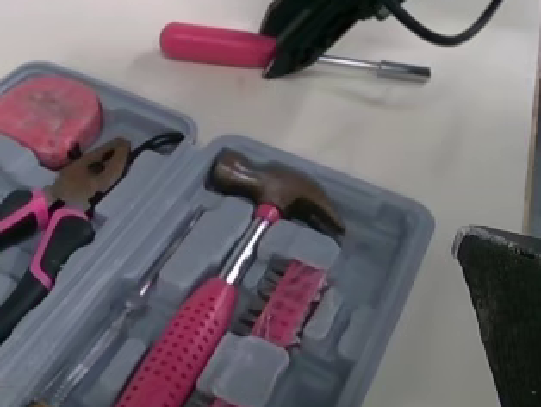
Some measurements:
(1) From the camera's point of view, which is nearer: the spot at pixel (169,161) or the hammer located at (209,302)? Answer in a sentence.
Solution: The hammer located at (209,302) is nearer.
(2) From the camera's point of view, which is nearer: the tool case located at (393,285) or the spot at pixel (352,21)? Answer in a sentence.
Solution: The tool case located at (393,285) is nearer.
(3) From the camera's point of view, which is nearer: the spot at pixel (174,357) or the spot at pixel (31,125)? Answer in a sentence.
Solution: The spot at pixel (174,357) is nearer.
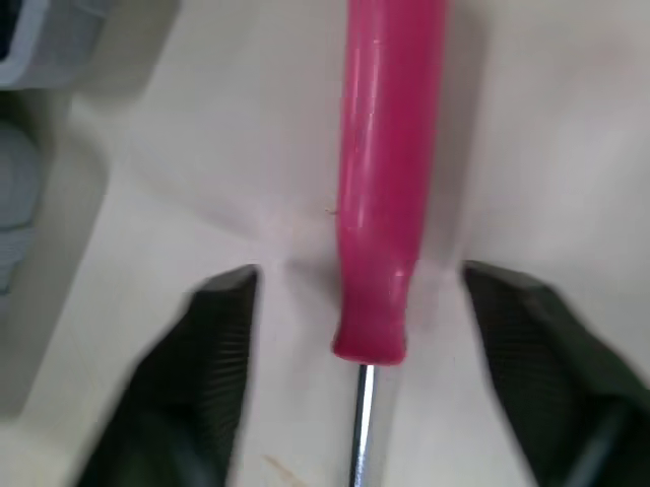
(4) From the camera's point of view, which is nearer: the spot at pixel (430,132) or the spot at pixel (24,292)? Answer in a sentence.
Solution: The spot at pixel (430,132) is nearer.
